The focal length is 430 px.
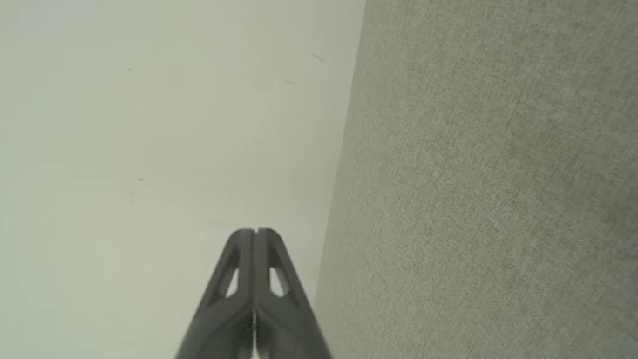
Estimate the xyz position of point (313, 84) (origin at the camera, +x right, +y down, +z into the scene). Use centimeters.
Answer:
(-0.9, -12.1, 55.0)

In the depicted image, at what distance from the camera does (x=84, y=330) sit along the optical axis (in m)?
0.694

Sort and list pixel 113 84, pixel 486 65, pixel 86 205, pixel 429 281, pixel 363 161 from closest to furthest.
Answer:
pixel 486 65
pixel 429 281
pixel 363 161
pixel 113 84
pixel 86 205

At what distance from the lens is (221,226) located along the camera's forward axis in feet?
2.093

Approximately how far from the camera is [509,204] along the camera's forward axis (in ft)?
0.564

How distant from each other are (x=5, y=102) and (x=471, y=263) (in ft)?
1.824

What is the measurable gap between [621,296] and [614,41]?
7.4 centimetres

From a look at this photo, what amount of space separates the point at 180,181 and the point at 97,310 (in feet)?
0.976

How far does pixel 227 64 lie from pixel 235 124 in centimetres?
7.9

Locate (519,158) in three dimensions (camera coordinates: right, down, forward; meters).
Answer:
(0.073, -0.008, 0.167)

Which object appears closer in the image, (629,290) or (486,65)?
(629,290)

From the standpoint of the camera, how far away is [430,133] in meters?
0.227

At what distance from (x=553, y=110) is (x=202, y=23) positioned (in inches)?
16.75

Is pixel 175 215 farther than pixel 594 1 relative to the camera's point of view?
Yes

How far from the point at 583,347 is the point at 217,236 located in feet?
1.833

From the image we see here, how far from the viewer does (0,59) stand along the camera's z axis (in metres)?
0.461

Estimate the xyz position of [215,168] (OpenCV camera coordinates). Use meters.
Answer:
(-0.146, -0.015, 0.588)

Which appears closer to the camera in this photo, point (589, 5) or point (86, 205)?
point (589, 5)

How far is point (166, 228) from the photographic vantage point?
2.047 feet

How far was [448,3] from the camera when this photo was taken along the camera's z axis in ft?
0.706

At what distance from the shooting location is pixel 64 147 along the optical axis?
530mm

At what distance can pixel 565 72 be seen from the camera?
0.489 ft

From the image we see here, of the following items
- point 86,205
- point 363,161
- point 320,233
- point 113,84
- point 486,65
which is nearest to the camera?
point 486,65
